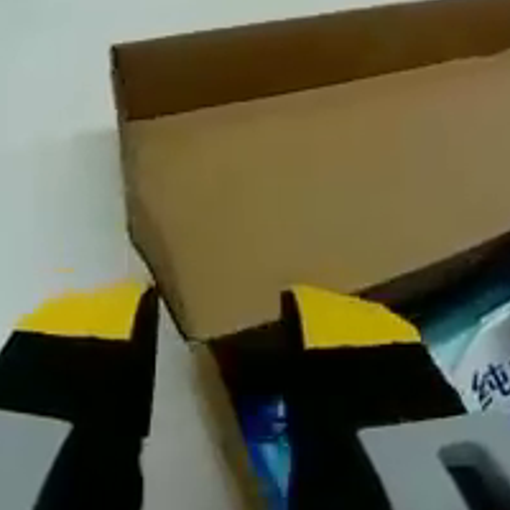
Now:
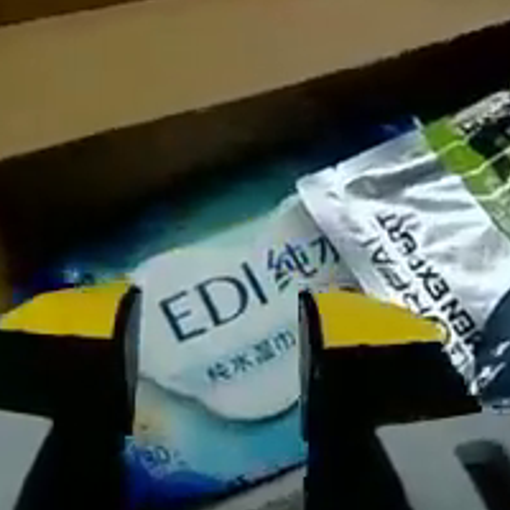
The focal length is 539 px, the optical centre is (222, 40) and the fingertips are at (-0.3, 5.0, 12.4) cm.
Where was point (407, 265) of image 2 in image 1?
out of view
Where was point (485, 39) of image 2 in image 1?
out of view
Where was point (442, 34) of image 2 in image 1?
out of view
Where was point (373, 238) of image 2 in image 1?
out of view
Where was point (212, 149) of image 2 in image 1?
[437, 284]
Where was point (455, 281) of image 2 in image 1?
out of view
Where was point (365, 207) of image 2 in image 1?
out of view
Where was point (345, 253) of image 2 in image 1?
out of view
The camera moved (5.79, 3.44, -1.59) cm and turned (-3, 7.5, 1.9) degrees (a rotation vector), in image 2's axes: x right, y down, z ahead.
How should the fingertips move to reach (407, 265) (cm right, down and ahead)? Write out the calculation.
In image 1: out of view, so can't triangulate
Depth ≈ 16.8 cm
Right of the camera ≈ 6.4 cm
Down from the camera ≈ 7.8 cm
From the fingertips = (right, down, depth) - fingertips = (6.4, 7.8, 16.8) - (-0.3, 5.0, 12.4) = (6.7, 2.8, 4.4) cm
Between the fingers? no
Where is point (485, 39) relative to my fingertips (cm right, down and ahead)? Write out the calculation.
In image 1: out of view, so can't triangulate
Depth ≈ 22.2 cm
Right of the camera ≈ 11.8 cm
Down from the camera ≈ 0.0 cm
From the fingertips = (right, down, depth) - fingertips = (11.8, 0.0, 22.2) - (-0.3, 5.0, 12.4) = (12.1, -5.0, 9.8) cm
Between the fingers? no
